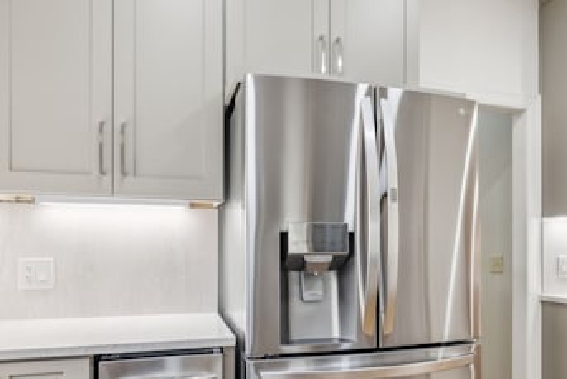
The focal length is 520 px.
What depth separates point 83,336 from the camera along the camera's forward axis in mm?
1731

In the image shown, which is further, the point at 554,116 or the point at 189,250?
the point at 554,116

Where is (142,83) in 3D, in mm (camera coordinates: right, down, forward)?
(-521, -387, 2036)

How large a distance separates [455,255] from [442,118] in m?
0.50

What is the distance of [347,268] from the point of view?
5.83 feet

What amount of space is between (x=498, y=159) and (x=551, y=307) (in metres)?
1.10

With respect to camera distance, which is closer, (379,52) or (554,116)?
(379,52)

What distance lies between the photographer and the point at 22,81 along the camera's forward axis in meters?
1.92

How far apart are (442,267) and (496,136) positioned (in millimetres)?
2048

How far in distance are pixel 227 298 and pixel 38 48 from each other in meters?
1.13

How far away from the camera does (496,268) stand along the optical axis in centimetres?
347

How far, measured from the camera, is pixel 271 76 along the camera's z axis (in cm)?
174

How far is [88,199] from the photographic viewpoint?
1.99 m

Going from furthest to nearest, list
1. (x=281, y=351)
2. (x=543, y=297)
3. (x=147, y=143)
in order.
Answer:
1. (x=543, y=297)
2. (x=147, y=143)
3. (x=281, y=351)

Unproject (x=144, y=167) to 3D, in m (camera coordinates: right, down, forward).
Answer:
(-0.52, -0.07, 2.00)

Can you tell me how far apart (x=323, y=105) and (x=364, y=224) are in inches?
16.7

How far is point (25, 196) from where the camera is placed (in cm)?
194

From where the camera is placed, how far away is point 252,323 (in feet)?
5.40

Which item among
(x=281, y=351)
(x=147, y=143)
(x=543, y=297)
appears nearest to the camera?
(x=281, y=351)

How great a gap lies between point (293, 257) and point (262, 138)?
0.40 m

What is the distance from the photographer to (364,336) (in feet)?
5.62

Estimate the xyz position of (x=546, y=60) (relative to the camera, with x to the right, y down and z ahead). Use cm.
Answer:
(157, -76, 308)
